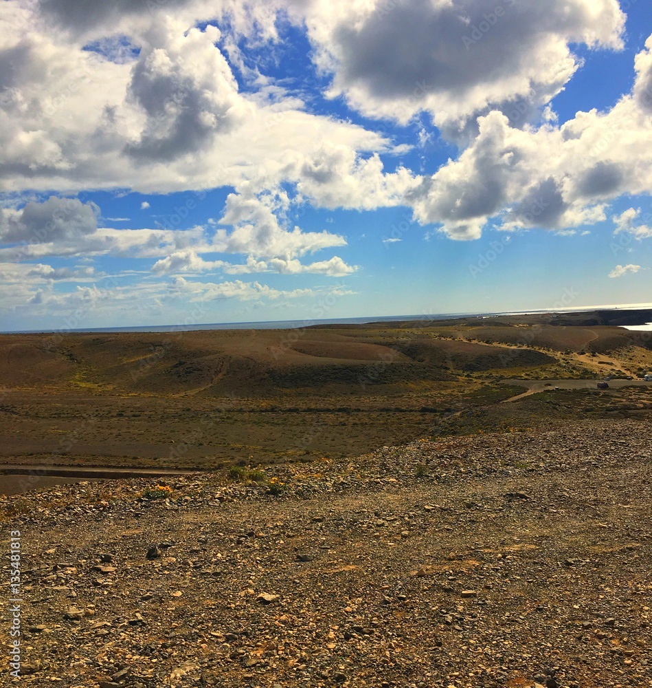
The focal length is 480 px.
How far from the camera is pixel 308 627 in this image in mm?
8914

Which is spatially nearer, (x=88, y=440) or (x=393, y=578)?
(x=393, y=578)

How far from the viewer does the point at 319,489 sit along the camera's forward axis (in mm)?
17531

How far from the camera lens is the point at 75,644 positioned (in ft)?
27.9

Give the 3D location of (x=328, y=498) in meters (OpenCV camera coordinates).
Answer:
(0.07, 5.37, 16.62)

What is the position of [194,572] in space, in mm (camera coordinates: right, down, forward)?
(-3060, 5298, 11078)

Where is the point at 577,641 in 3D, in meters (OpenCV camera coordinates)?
(4.35, 5.14, 8.27)

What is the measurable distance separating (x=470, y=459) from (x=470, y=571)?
35.2 ft

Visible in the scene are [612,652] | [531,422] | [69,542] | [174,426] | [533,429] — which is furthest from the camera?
[174,426]

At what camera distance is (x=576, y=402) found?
160 ft

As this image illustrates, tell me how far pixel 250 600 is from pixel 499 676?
16.1 feet

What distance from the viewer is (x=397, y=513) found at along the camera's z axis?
1462 centimetres

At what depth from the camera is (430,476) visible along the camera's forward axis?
1880 centimetres

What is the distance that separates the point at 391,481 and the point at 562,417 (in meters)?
29.3

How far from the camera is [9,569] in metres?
11.4

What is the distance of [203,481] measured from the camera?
63.6 feet

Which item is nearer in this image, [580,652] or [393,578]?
[580,652]

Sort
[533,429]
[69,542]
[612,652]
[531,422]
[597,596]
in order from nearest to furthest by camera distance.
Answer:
[612,652]
[597,596]
[69,542]
[533,429]
[531,422]

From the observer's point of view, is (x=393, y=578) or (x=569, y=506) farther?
(x=569, y=506)

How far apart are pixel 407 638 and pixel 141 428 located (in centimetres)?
4383

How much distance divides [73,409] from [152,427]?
1717 cm

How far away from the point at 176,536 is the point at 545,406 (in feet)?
134

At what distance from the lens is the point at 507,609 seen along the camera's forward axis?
9258mm
